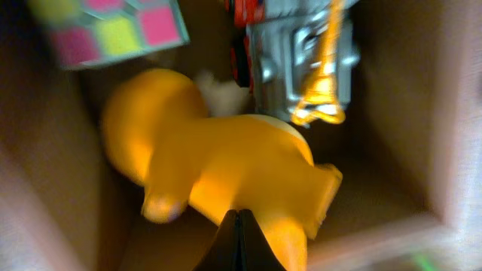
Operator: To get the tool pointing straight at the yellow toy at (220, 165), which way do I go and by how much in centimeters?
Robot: The offset is 0.8 cm left and 1.7 cm up.
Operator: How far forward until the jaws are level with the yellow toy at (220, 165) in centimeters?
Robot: Around 1.4 cm to go.
